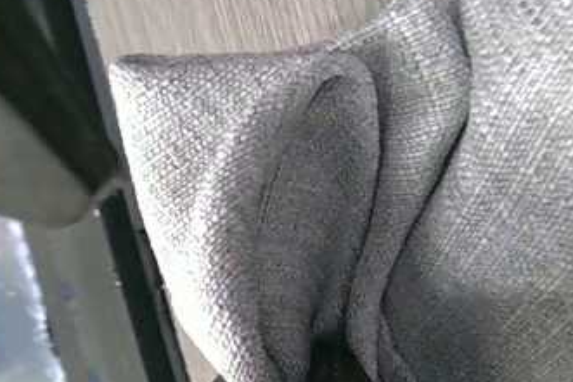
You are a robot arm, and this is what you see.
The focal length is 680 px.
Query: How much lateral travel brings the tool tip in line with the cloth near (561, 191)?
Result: That's 1.4 in right.
